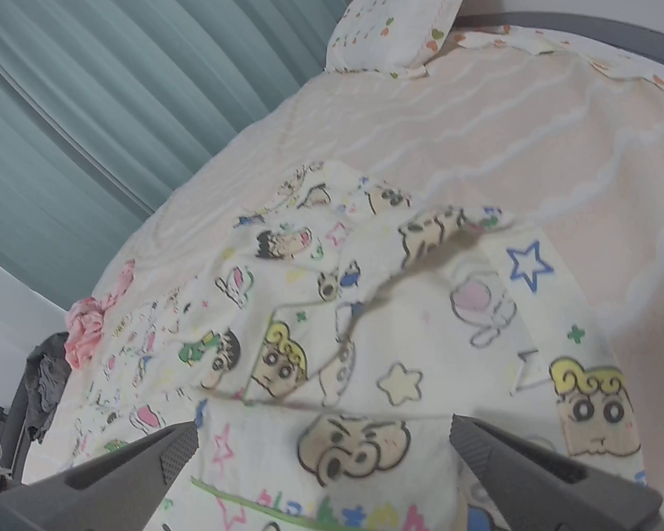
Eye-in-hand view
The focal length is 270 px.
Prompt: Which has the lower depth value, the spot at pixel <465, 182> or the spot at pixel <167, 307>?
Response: The spot at pixel <465, 182>.

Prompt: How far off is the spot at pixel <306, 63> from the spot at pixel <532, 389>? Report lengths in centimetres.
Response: 159.7 centimeters.

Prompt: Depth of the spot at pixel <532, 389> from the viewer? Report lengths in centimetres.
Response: 9.3 centimeters.

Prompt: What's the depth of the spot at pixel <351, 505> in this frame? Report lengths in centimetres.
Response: 7.0 centimeters.

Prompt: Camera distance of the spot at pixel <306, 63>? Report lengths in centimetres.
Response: 122.4 centimeters.

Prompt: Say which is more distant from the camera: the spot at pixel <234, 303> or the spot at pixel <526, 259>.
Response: The spot at pixel <234, 303>.

